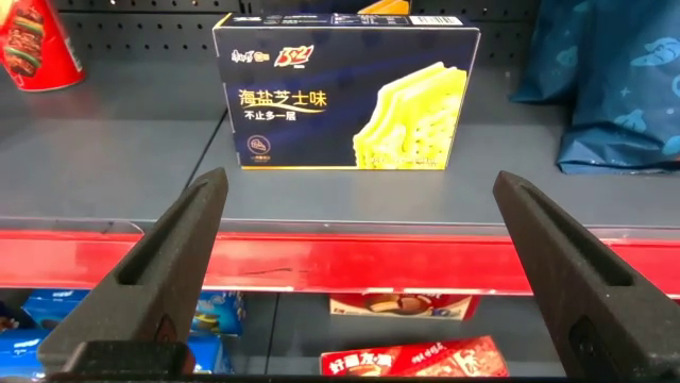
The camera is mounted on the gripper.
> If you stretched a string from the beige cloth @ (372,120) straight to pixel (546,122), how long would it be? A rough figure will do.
can't see any beige cloth
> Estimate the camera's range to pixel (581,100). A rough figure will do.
about 0.29 m
